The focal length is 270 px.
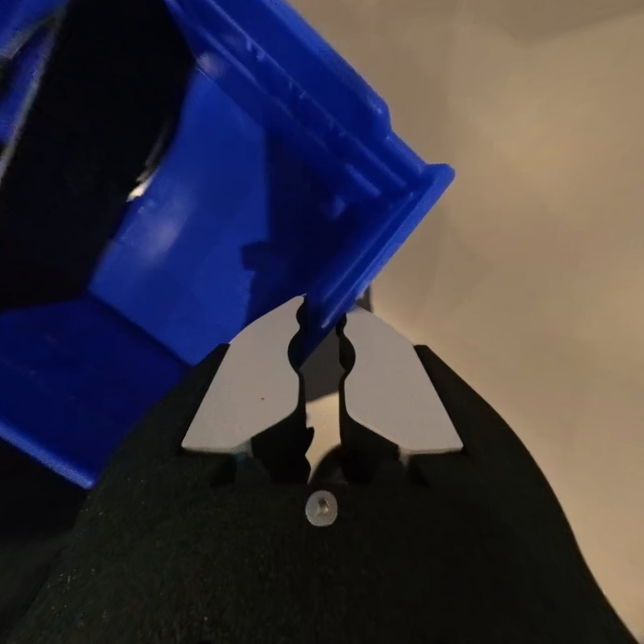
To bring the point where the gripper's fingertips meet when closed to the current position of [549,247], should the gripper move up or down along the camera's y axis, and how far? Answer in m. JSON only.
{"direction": "up", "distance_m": 0.046}

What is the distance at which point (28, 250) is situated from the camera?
0.146 meters

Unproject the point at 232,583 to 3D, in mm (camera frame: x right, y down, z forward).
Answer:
(-13, 39, 40)

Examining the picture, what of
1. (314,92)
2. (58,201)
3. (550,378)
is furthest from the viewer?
(550,378)

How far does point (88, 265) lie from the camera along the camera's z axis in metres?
0.196

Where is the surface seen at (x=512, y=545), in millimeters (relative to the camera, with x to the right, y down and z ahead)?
(31, 36, 44)

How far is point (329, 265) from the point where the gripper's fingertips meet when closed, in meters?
0.066

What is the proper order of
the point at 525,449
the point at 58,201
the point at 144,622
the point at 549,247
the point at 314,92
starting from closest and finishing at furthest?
the point at 144,622 → the point at 525,449 → the point at 314,92 → the point at 58,201 → the point at 549,247

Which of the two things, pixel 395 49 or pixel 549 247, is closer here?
pixel 395 49

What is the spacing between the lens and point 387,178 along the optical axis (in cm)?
13.7

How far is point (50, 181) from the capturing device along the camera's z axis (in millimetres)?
134

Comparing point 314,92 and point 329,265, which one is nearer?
point 314,92

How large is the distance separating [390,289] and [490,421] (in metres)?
0.154

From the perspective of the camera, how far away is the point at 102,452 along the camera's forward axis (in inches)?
5.65

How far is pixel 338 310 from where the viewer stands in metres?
0.113

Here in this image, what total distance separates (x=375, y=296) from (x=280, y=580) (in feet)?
0.624

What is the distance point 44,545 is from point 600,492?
0.477 m

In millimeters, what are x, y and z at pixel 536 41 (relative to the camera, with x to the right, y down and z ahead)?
(141, -185, 178)

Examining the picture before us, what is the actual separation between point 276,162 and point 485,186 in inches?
5.99

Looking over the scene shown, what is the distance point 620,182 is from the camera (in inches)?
7.69

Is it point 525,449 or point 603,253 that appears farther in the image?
point 603,253

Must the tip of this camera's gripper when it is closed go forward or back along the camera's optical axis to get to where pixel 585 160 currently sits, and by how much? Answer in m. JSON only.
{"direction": "forward", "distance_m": 0.050}

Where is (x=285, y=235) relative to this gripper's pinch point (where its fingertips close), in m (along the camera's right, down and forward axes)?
(-0.027, -0.055, 0.060)

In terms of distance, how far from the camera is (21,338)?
0.158 meters

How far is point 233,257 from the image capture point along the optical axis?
0.678ft

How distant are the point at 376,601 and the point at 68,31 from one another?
20.8 centimetres

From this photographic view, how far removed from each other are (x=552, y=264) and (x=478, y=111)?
12.4cm
